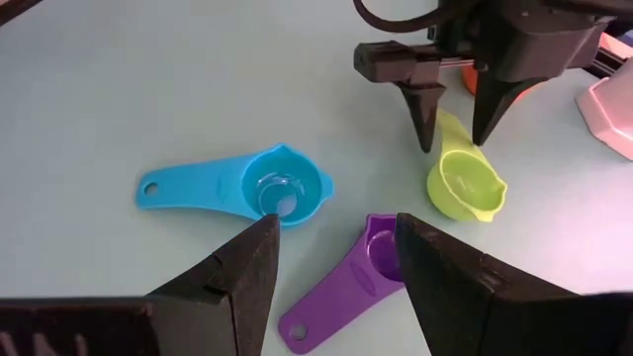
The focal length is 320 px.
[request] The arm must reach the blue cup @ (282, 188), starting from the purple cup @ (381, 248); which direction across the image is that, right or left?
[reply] left
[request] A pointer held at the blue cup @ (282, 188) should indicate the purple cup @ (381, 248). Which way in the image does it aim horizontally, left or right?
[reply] right
